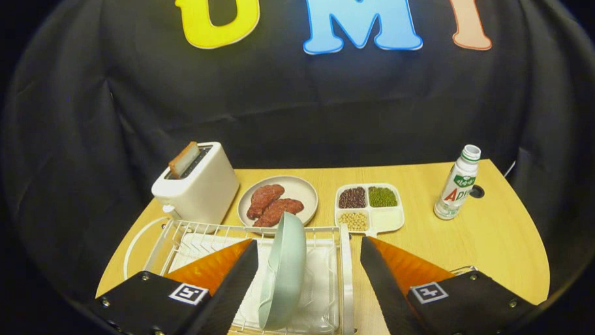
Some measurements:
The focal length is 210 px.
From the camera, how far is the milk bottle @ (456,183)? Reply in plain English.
Seen from the camera, the milk bottle @ (456,183) lies at a depth of 0.327m.
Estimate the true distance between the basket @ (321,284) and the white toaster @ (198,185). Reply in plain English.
A string stretched from the basket @ (321,284) to the white toaster @ (198,185) would measure 0.335m.
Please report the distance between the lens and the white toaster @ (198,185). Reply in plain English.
The z-distance from the camera to the white toaster @ (198,185) is 0.429m.
